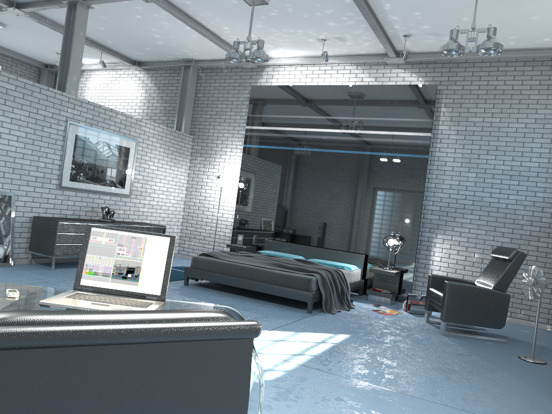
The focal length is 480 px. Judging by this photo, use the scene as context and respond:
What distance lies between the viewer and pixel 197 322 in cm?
72

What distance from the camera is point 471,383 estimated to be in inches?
151

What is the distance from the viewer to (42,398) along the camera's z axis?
0.62 meters

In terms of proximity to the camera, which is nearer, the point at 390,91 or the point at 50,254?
the point at 50,254

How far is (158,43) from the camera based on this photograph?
8908 millimetres

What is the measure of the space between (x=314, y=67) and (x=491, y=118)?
3175mm

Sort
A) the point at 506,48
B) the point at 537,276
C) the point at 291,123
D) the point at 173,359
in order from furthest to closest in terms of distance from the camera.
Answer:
1. the point at 291,123
2. the point at 506,48
3. the point at 537,276
4. the point at 173,359

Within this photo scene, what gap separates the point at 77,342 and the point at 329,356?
3693 millimetres

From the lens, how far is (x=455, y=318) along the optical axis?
18.1 feet

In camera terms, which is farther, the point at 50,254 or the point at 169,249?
the point at 50,254

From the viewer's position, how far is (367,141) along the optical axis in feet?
26.2

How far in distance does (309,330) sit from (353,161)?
3.90 metres

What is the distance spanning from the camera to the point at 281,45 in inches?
320

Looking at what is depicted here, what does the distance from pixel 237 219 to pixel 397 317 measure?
3.79 metres

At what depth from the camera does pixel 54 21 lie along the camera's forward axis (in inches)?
331

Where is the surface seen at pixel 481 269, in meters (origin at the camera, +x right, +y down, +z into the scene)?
(3.11, 0.94, 7.24)

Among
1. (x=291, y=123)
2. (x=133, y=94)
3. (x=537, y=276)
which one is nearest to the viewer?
(x=537, y=276)

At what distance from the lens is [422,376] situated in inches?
151

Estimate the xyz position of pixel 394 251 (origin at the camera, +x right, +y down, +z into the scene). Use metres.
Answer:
(1.91, 0.71, 7.68)

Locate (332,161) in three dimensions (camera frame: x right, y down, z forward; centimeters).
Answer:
(97, -79, 826)

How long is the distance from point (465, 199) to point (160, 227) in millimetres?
5052

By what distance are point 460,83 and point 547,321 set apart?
3.79 metres

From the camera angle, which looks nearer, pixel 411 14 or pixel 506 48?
pixel 411 14
